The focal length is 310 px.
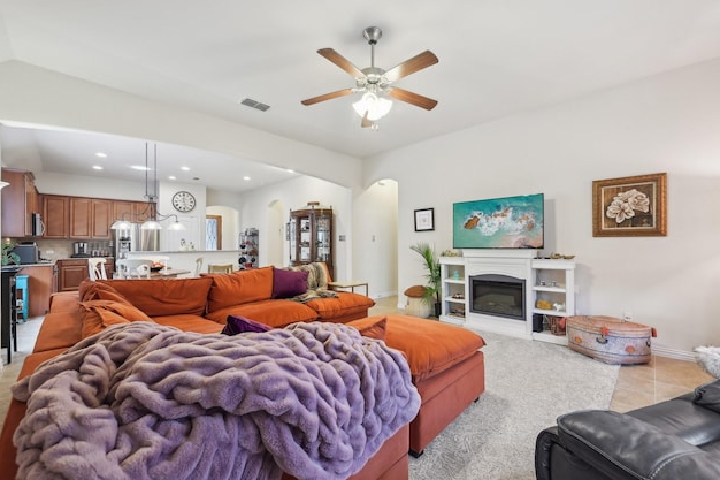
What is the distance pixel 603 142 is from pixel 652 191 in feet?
2.46

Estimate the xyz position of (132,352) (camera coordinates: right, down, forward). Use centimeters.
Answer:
(-73, 36, 100)

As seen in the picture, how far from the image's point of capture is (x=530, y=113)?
410cm

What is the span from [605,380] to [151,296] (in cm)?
403

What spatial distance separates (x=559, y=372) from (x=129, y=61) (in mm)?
4979

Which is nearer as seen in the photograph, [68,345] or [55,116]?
[68,345]

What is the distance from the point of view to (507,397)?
7.79 ft

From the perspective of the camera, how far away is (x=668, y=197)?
3199mm

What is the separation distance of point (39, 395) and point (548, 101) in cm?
489

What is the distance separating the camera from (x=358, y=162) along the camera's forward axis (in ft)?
20.6

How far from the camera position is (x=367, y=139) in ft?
16.9

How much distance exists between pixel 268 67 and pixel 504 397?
3642 millimetres

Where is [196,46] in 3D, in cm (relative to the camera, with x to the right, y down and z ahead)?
(-147, -174, 277)

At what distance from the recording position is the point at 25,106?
117 inches

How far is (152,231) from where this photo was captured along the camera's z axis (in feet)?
26.1

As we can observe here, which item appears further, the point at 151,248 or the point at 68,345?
the point at 151,248

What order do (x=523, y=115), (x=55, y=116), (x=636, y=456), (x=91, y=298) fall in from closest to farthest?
1. (x=636, y=456)
2. (x=91, y=298)
3. (x=55, y=116)
4. (x=523, y=115)

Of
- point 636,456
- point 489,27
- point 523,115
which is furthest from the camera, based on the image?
point 523,115

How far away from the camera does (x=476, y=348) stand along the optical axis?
2193mm

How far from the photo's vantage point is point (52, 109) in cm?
308

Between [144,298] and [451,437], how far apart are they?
268 cm

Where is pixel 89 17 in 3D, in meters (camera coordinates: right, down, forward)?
(-2.10, -1.72, 2.40)

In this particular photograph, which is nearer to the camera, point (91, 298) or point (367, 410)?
point (367, 410)
